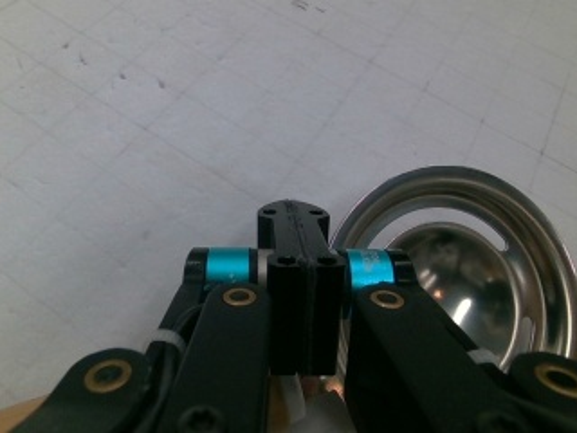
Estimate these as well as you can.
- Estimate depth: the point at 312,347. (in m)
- Maybe 0.076 m.
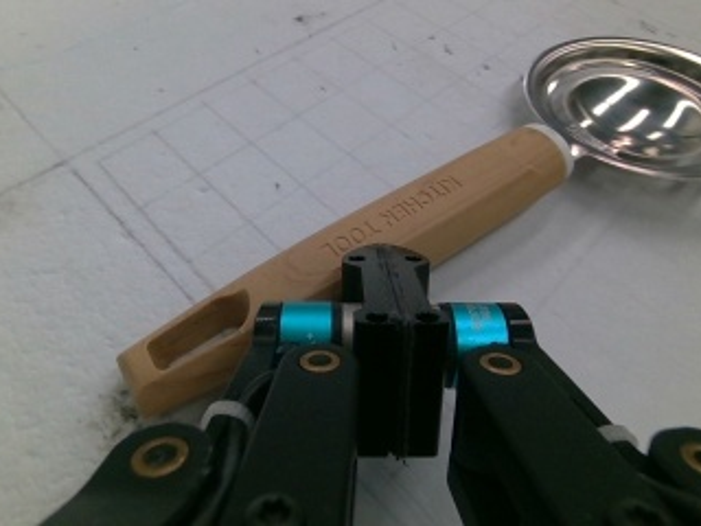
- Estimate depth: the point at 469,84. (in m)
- Maybe 0.173 m.
